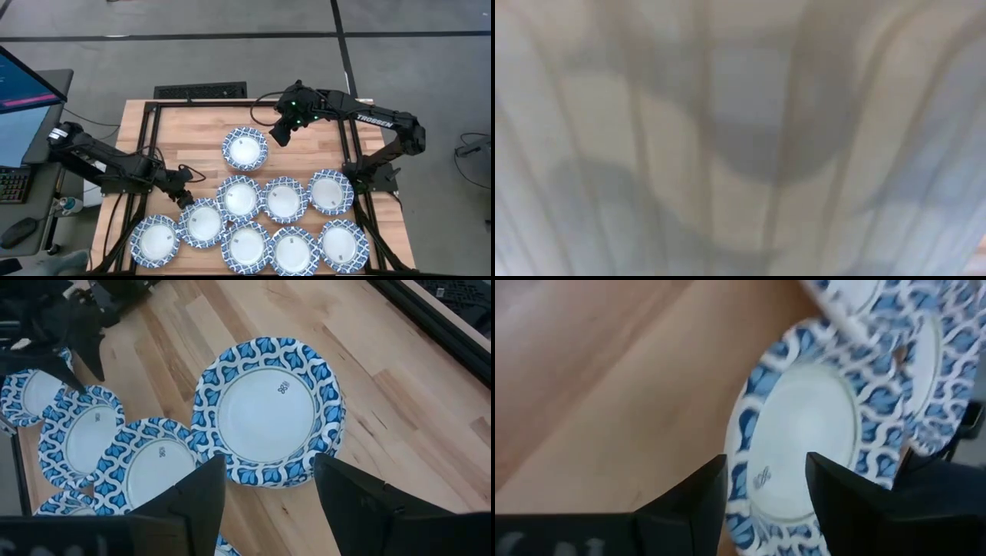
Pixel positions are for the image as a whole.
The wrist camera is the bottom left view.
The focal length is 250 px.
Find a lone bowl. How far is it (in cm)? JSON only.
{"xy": [264, 411], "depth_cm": 34.2}
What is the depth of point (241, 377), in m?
0.35
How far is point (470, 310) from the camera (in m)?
0.58
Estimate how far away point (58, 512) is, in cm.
41.3
